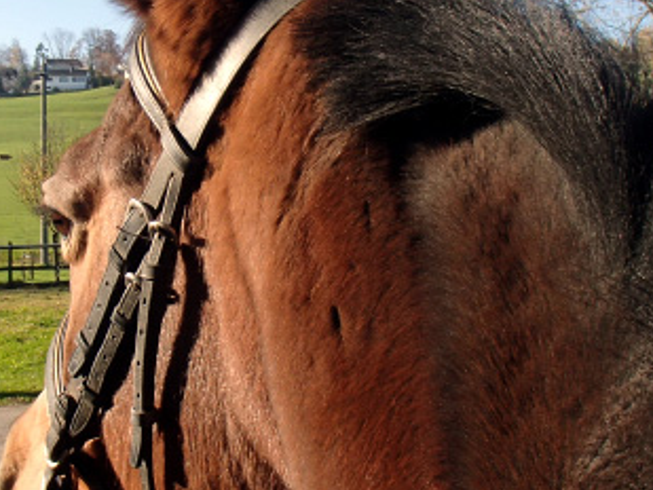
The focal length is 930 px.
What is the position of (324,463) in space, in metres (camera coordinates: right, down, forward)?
(0.00, 0.26, 1.13)

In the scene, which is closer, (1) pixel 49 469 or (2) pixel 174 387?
(2) pixel 174 387

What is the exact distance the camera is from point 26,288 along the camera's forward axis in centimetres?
2881

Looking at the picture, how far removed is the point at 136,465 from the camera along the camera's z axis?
5.04 feet

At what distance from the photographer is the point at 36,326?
1974cm

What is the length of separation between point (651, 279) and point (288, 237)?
44 centimetres

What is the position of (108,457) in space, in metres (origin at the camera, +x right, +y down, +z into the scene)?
(-0.41, 0.40, 1.72)

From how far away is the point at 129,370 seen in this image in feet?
5.18

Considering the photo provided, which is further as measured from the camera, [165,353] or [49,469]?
[49,469]

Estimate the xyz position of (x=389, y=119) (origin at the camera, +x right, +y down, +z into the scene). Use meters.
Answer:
(0.08, -0.16, 1.16)

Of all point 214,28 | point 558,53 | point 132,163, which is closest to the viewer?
point 558,53

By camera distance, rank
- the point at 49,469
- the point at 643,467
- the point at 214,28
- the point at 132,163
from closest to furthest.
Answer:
the point at 643,467 < the point at 214,28 < the point at 132,163 < the point at 49,469

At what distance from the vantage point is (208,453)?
56.8 inches

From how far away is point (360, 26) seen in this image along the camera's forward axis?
1.22m

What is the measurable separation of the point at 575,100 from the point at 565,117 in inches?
1.0

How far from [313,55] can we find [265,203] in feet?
0.67

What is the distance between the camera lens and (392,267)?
43.3 inches

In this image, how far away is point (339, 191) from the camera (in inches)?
45.4

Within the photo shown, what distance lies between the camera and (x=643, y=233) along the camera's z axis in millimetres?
980

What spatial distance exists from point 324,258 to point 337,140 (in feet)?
0.49

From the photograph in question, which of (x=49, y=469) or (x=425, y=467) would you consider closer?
(x=425, y=467)

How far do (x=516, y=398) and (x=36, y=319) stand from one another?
2098 cm

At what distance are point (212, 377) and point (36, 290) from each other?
93.4 ft
